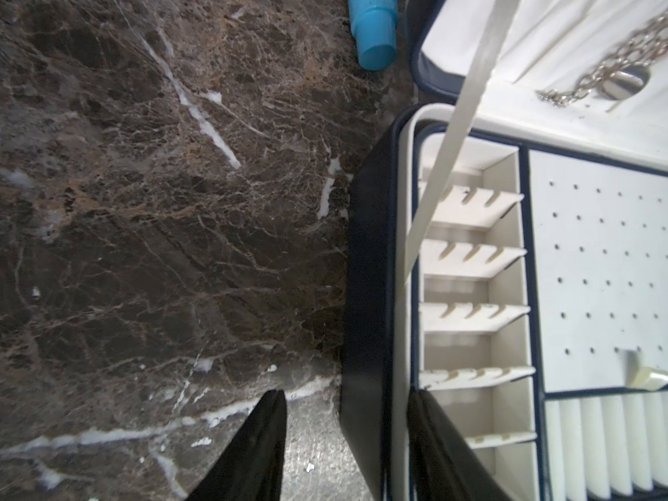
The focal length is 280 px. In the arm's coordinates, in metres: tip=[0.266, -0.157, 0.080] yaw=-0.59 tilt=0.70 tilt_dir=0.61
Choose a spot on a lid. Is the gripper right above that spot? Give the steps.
Lid: at (663, 127)
Spot straight below the gripper: (311, 359)
Error right in the image ≈ 0.191 m
Error up in the image ≈ 0.122 m
Image right, in the arm's axes = (cos(yaw), sin(yaw)) = (cos(-0.59), sin(-0.59)) = (0.831, -0.556)
Image up, in the arm's axes = (-sin(yaw), cos(yaw)) = (0.556, 0.831)
Move = error right * image right + error up * image up = 0.191 * (0.831, -0.556) + 0.122 * (0.556, 0.831) = (0.227, -0.005) m
Goal = tip + move = (0.266, -0.157) + (0.227, -0.005) = (0.493, -0.162) m
Distance to move = sqrt(0.227^2 + (-0.005)^2) = 0.227 m
Lined up (within 0.02 m)? 0.227 >= 0.02, so no
